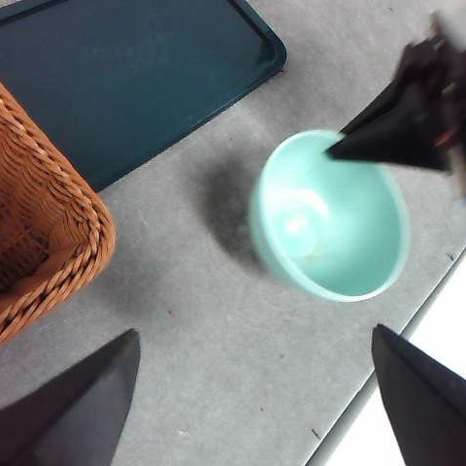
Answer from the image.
**Question:** what's the in-plane offset to the black tray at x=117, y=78 from the tool tip's line
I need it in centimetres.
**Answer:** 11.7cm to the left, then 6.3cm up

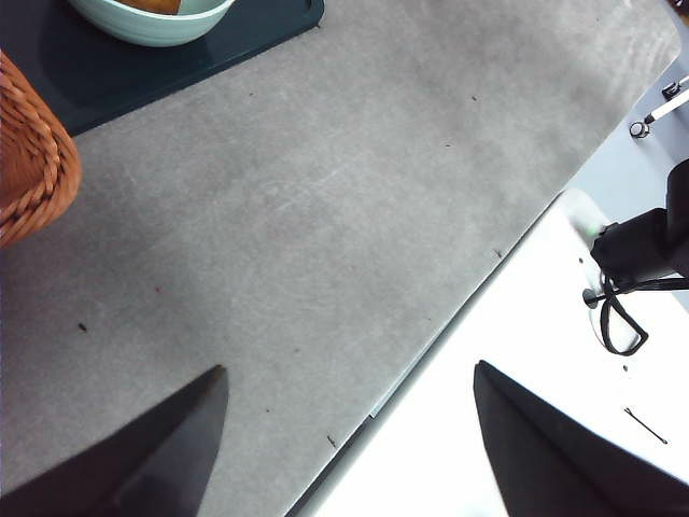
**Question:** what's the in-plane offset to the bowl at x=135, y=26 from the tool tip's line
I need it in centimetres.
**Answer:** 12.7cm to the left, then 9.8cm up

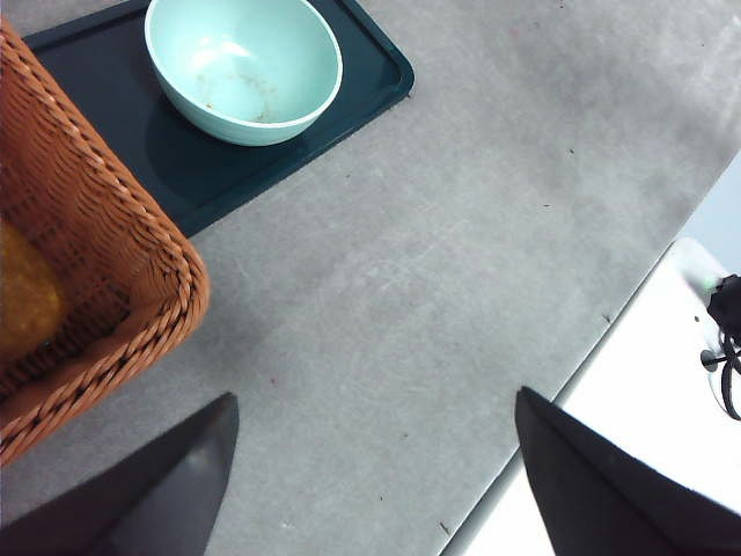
**Question:** what's the in-plane offset to the teal-green bowl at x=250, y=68 from the tool tip's line
I need it in centimetres.
**Answer:** 9.5cm to the left, then 8.0cm up

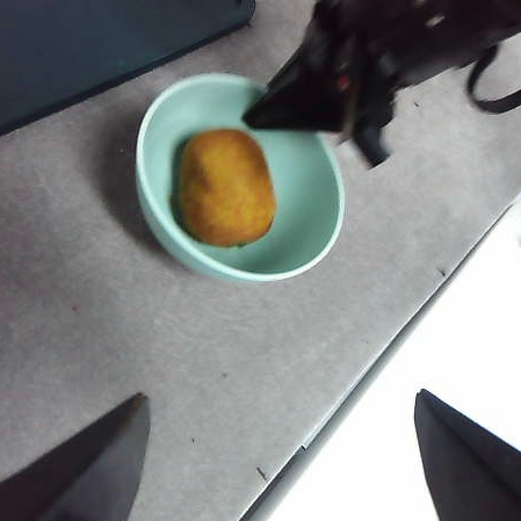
**Question:** what's the in-plane offset to the teal bowl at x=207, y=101 from the tool tip's line
I need it in centimetres.
**Answer:** 4.6cm to the left, then 6.0cm up

